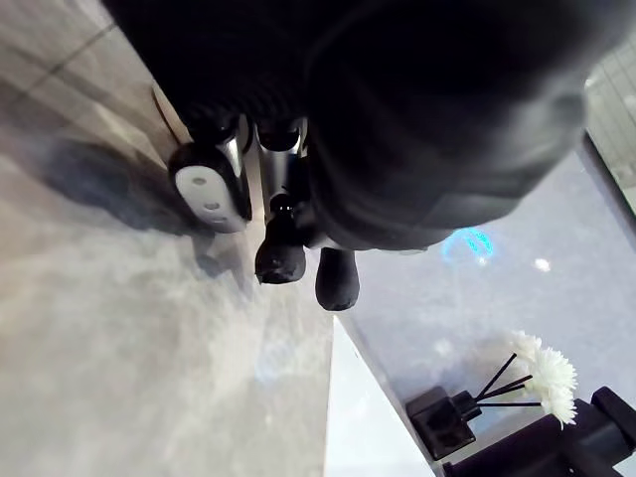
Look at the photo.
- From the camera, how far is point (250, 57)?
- around 2.4 in
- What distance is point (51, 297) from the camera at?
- around 2.6 in
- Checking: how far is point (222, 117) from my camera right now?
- around 3.2 in
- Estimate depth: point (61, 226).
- around 3.0 in
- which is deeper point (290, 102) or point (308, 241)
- point (308, 241)
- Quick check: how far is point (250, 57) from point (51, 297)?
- around 2.7 in
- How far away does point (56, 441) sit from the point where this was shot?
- around 2.2 in
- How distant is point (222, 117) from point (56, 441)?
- around 3.1 in
